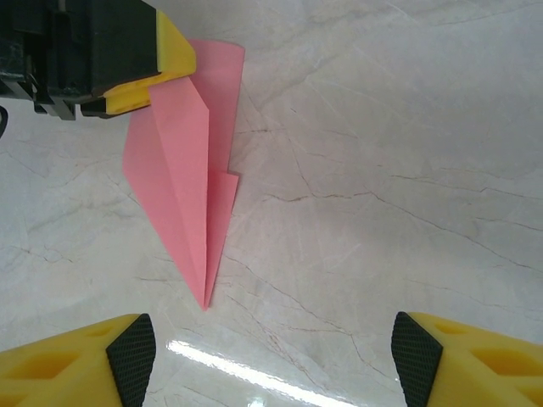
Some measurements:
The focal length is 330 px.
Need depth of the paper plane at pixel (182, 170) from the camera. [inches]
9.0in
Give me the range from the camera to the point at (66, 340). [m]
0.074m
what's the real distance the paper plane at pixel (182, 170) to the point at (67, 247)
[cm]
13.5cm
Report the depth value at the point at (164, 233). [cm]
24.8cm
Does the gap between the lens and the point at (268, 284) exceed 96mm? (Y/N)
Y
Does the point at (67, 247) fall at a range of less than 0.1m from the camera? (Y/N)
N
